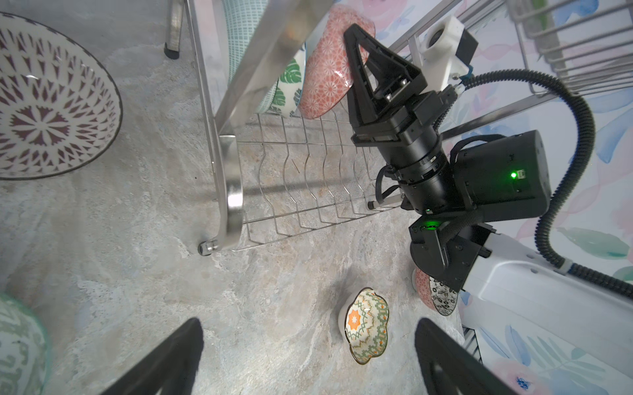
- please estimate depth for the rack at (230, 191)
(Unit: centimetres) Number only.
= 14.0
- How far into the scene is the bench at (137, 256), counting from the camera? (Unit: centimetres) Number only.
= 22.3
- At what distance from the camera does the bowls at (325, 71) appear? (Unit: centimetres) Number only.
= 21.5
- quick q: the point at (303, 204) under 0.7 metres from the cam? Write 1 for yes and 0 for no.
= 1
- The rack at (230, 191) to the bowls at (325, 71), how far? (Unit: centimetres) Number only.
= 14.9
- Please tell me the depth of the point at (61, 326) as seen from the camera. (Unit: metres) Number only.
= 0.186
